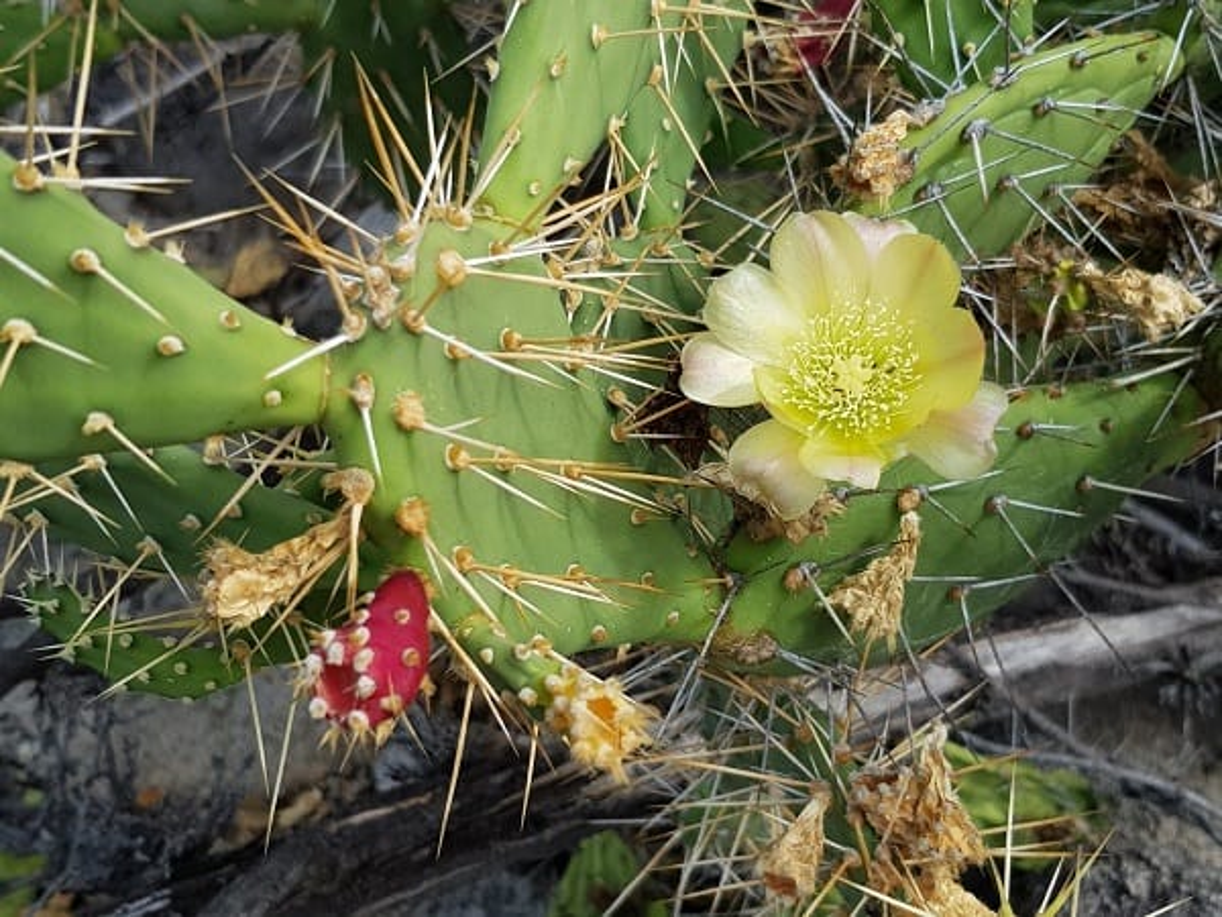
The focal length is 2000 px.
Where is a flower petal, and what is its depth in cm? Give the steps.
Pixel: (774, 469)
Endpoints: (744, 435), (807, 508)
Apparent size = √((807 − 744)² + (508 − 435)²) = 96 px
True size ≈ 2.1 cm
Distance from the camera = focal length × true size ÷ apparent size = 2000 × 2.1 ÷ 96 = 43.8 cm
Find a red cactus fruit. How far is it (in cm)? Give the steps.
Pixel: (371, 661)
Endpoints: (337, 726), (416, 575)
Apparent size = √((416 − 337)² + (726 − 575)²) = 170 px
True size ≈ 3.2 cm
Distance from the camera = focal length × true size ÷ apparent size = 2000 × 3.2 ÷ 170 = 37.6 cm
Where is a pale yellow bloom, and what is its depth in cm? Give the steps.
Pixel: (844, 359)
Endpoints: (689, 343), (1003, 392)
Apparent size = √((1003 − 689)² + (392 − 343)²) = 318 px
True size ≈ 6.9 cm
Distance from the camera = focal length × true size ÷ apparent size = 2000 × 6.9 ÷ 318 = 43.4 cm
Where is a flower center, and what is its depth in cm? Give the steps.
Pixel: (852, 371)
Endpoints: (799, 410), (911, 329)
Apparent size = √((911 − 799)² + (410 − 329)²) = 138 px
True size ≈ 3.0 cm
Distance from the camera = focal length × true size ÷ apparent size = 2000 × 3.0 ÷ 138 = 43.5 cm
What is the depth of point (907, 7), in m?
0.533
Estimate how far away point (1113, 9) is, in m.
0.580
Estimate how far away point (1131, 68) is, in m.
0.522
